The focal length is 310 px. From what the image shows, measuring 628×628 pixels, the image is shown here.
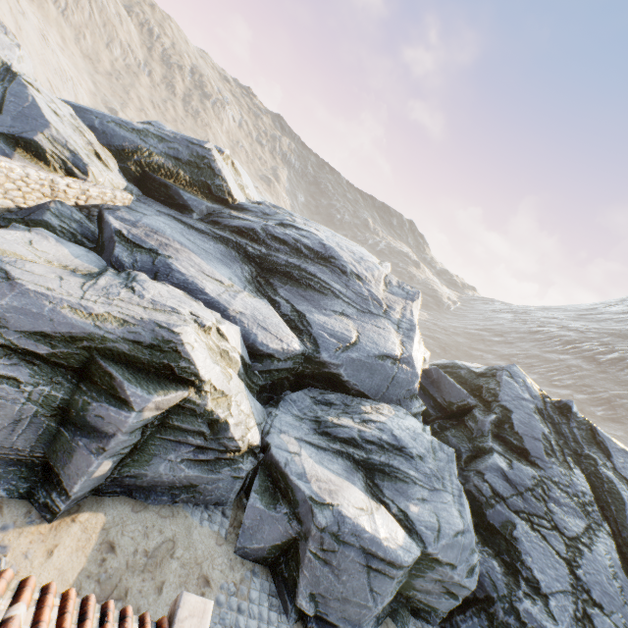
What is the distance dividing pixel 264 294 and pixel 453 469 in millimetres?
9483

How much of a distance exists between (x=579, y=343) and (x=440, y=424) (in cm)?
8485

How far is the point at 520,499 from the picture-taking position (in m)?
10.9

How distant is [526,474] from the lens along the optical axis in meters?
11.7

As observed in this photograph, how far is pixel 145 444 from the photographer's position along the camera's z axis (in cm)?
672

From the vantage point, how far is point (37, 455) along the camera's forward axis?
573 centimetres

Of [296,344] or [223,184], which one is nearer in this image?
[296,344]

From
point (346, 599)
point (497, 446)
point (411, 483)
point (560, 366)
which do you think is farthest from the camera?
point (560, 366)

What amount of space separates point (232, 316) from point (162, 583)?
6.36m

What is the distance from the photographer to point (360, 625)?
6875mm

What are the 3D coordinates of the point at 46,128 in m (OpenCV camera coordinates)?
(-9.39, -6.53, 11.03)

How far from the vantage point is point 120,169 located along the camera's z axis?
15117mm

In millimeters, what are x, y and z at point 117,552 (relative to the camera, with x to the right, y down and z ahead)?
(-3679, 4468, 5871)

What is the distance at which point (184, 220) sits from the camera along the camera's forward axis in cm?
1492

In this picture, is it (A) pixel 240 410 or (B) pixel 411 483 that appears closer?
(A) pixel 240 410

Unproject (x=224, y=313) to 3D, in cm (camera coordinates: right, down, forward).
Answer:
(-281, -2, 984)

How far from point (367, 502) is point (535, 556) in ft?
19.7

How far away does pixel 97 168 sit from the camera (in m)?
12.4

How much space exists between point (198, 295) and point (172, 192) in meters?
8.76

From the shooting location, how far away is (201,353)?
23.4 ft

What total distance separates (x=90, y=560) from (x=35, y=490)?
163cm

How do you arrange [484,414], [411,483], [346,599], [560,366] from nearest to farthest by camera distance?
[346,599], [411,483], [484,414], [560,366]

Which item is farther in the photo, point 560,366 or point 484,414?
point 560,366
